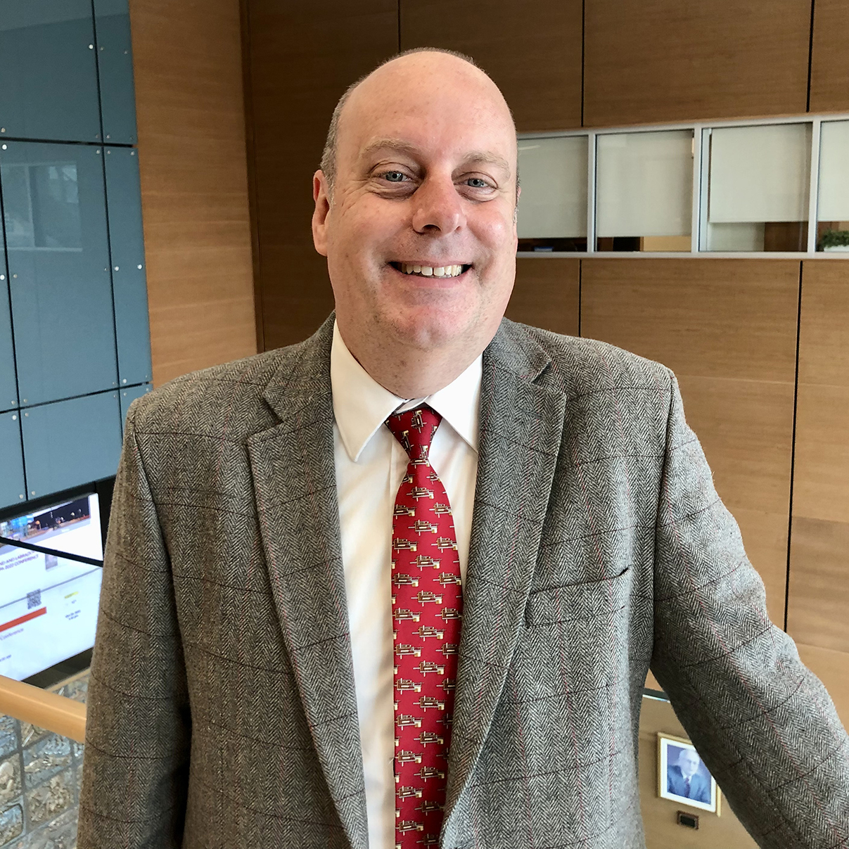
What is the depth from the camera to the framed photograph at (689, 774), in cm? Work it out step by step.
Opposite edges: (658, 733), (719, 815)
Actual size parallel to the image plane ≈ 15.6 cm
Size in the image = √((719 - 658)² + (815 - 733)²) = 102 px
Focal length ≈ 870 px
Depth = focal length × actual size / size in the image = 870 × 15.6 / 102 = 133.1 cm
